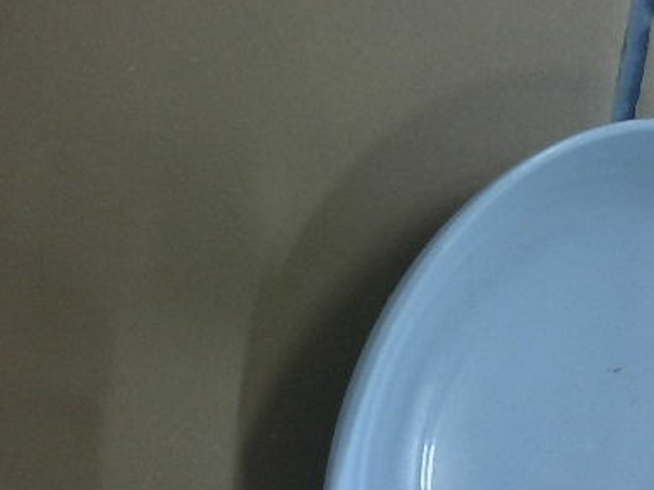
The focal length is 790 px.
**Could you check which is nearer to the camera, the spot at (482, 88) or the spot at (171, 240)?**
the spot at (171, 240)

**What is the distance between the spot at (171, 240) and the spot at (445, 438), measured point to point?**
9.2 cm

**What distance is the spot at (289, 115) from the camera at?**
19.2 cm

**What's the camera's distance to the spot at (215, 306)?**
19.1 cm

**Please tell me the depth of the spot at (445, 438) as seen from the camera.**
21.5 cm

